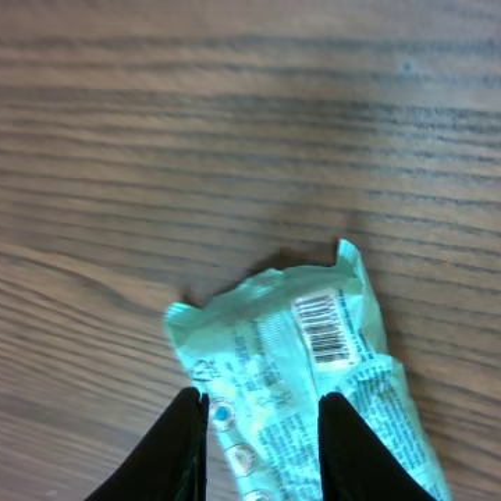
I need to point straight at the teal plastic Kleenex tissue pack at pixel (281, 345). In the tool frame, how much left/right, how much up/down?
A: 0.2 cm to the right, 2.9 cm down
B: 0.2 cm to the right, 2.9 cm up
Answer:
A
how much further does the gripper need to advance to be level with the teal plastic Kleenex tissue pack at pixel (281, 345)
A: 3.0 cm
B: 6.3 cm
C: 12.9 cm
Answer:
B
